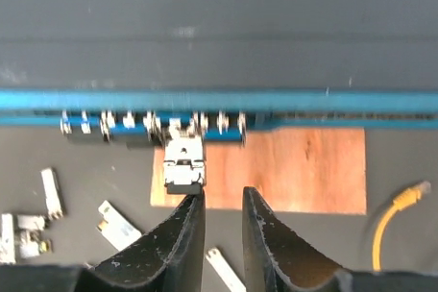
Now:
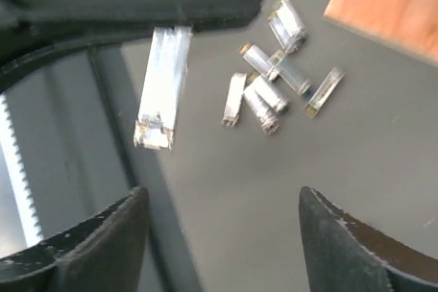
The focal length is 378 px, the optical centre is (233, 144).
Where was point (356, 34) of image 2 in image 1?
hidden
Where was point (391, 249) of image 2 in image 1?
on the gripper
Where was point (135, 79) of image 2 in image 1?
out of view
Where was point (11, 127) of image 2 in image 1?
out of view
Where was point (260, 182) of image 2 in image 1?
out of view
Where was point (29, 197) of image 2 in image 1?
out of view
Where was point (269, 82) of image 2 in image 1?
out of view
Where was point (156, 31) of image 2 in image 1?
moved
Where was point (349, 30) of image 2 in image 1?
hidden
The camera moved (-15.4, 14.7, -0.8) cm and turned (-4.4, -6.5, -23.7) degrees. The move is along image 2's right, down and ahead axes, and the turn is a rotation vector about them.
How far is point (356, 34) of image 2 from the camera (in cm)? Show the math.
Match in image 1: hidden, so can't triangulate
Estimated depth ≈ 41.4 cm
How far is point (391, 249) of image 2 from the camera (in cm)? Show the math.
Match in image 1: it moves with the camera, so can't triangulate
Estimated depth ≈ 8.7 cm
